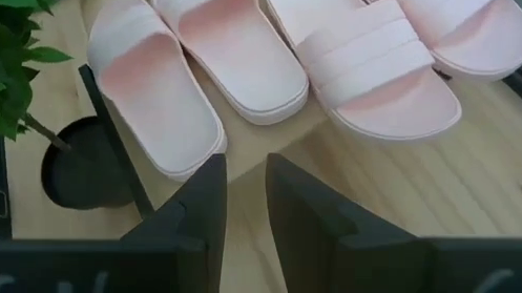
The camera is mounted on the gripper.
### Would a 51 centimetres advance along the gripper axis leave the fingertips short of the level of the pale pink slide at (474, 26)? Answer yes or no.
No

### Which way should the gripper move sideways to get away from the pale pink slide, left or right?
left

